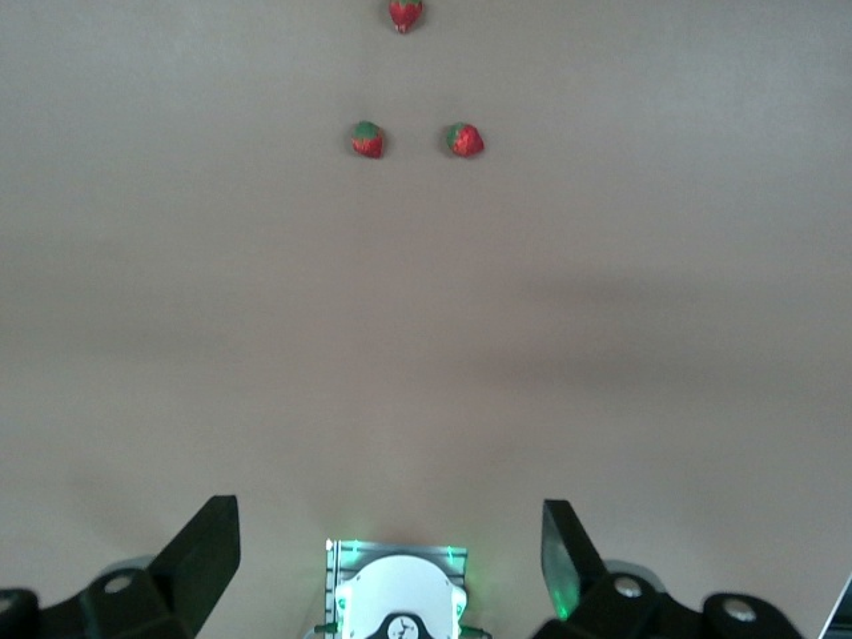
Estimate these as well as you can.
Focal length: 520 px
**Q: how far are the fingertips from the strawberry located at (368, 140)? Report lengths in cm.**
42.8 centimetres

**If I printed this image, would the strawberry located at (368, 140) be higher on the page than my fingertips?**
yes

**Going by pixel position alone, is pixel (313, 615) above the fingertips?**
no

